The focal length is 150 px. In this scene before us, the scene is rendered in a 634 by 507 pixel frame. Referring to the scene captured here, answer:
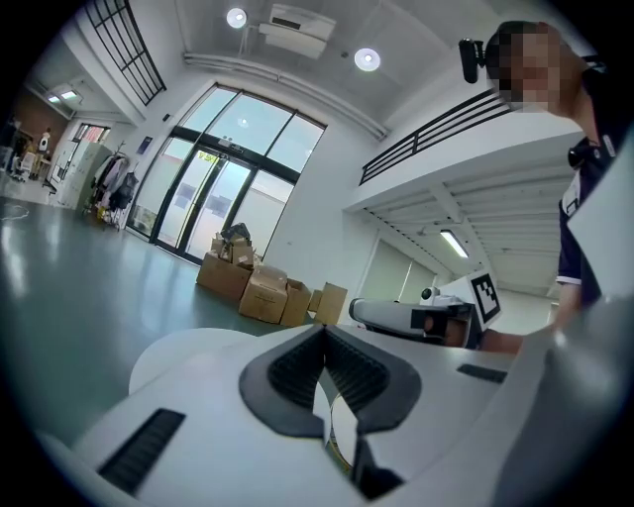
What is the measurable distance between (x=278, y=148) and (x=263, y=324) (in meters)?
3.590

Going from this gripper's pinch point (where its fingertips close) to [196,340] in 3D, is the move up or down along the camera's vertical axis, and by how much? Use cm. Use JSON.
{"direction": "down", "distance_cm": 22.4}

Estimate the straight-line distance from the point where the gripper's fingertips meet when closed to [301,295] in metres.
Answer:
2.091

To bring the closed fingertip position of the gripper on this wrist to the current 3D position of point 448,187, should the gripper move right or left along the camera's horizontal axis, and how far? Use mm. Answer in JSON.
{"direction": "right", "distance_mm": 1718}

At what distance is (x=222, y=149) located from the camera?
257.3 cm

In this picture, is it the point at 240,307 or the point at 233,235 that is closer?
the point at 240,307

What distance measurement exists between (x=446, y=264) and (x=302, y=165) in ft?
17.774

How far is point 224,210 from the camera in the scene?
9.105ft

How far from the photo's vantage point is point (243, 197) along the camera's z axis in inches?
112.42

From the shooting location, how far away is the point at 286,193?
10.247 ft

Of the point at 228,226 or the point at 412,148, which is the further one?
the point at 228,226

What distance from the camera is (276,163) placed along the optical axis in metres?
2.995

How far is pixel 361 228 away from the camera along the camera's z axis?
134.21 inches

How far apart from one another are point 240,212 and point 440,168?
3369 millimetres

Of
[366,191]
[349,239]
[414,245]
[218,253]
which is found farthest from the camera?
[414,245]

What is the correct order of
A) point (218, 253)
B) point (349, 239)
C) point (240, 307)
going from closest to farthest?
point (240, 307), point (218, 253), point (349, 239)

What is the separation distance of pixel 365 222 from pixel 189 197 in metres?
3.968

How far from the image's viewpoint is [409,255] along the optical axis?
3.947 meters

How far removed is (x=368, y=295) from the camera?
362.3cm

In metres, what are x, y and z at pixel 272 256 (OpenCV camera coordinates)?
(-0.900, 0.091, 2.862)

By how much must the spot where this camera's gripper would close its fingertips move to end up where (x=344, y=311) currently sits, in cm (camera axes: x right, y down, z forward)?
(58.9, 133.9, 324.1)

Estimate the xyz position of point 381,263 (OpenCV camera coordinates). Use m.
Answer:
(1.638, 0.302, 3.709)

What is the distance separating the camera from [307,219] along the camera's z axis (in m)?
3.036

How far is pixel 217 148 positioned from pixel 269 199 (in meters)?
1.748

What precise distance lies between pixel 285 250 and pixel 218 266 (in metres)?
1.281

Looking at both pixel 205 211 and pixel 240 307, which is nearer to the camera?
pixel 240 307

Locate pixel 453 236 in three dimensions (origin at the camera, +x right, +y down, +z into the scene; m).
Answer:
(2.234, -0.269, 1.990)
